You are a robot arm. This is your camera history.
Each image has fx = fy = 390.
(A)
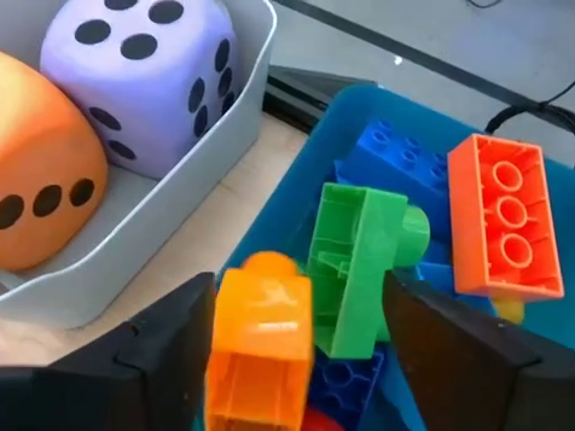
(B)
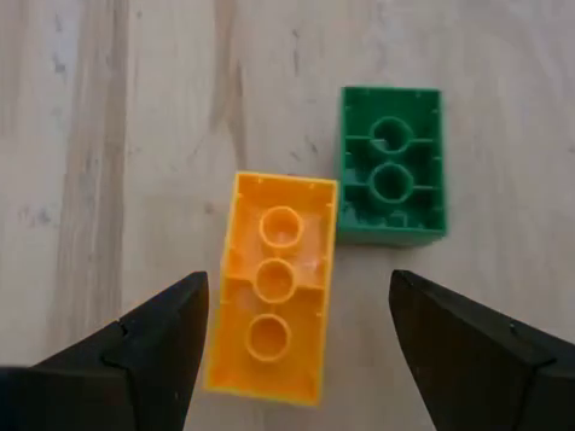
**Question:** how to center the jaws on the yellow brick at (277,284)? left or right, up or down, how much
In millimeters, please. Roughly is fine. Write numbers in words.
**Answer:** six millimetres left / three millimetres up

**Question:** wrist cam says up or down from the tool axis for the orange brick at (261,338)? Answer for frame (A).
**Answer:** down

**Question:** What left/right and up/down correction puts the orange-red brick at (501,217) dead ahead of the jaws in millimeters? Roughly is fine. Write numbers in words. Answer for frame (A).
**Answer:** eighty-six millimetres right / three millimetres up

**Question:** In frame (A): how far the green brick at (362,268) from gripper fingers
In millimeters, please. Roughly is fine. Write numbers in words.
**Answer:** thirty-eight millimetres

